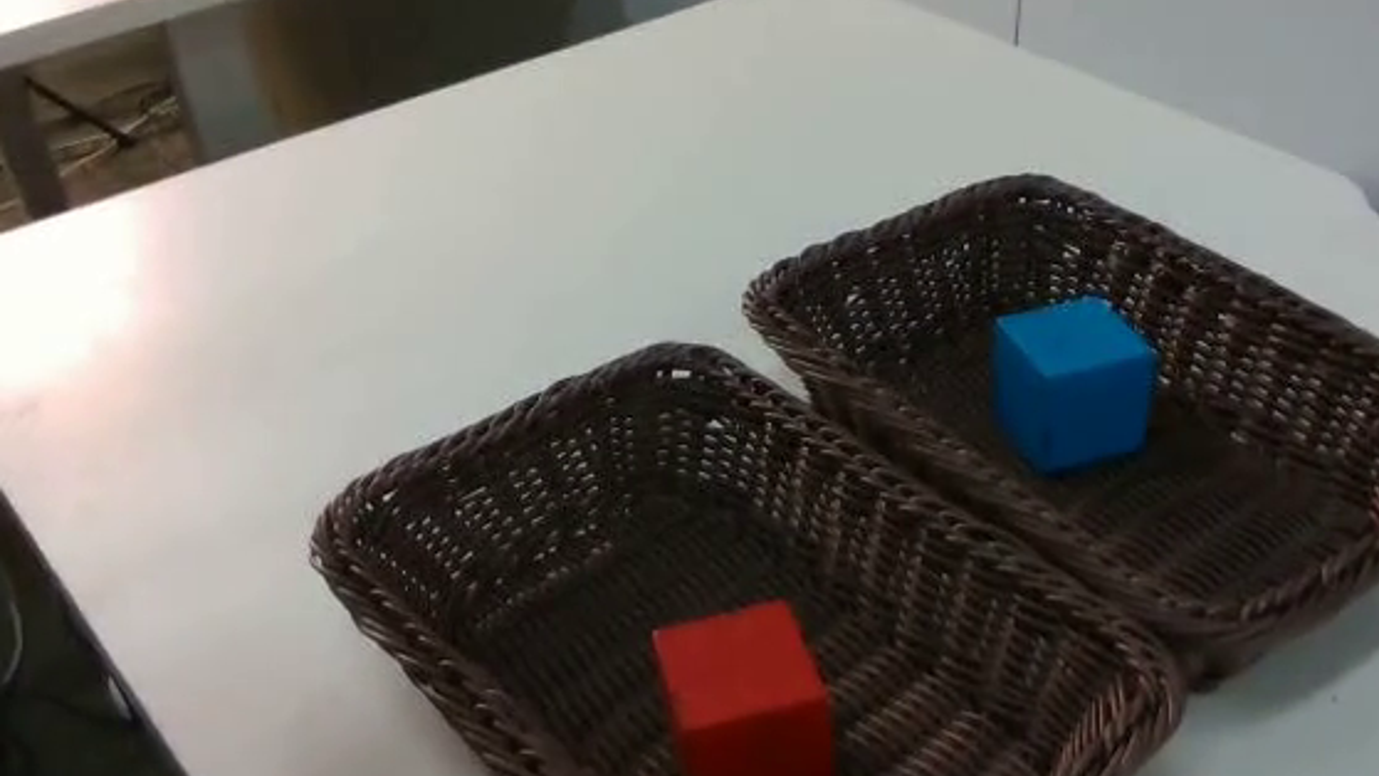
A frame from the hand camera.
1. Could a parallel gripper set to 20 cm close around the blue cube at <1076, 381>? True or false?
True
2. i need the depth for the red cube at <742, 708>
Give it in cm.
I'd estimate 48.1 cm.
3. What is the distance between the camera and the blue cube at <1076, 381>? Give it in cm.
61.3 cm.
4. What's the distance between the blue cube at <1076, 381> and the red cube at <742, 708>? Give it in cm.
Approximately 21.8 cm.
